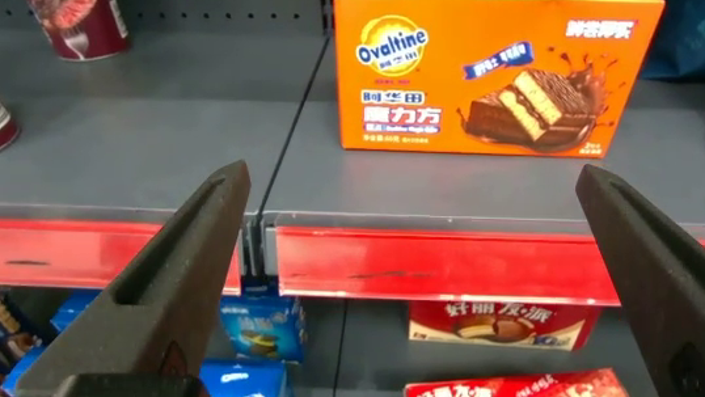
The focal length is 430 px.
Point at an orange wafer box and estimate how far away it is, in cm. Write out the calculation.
Pixel: (494, 66)
Edge pixels: (336, 60), (638, 70)
Size in pixels = sqrt((638 - 336)^2 + (70 - 60)^2) = 302 px
True size: about 18.1 cm
Distance = focal length * true size / size in pixels = 430 * 18.1 / 302 = 25.8 cm
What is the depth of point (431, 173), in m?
0.278
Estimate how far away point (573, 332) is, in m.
0.618
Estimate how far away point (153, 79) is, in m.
0.385
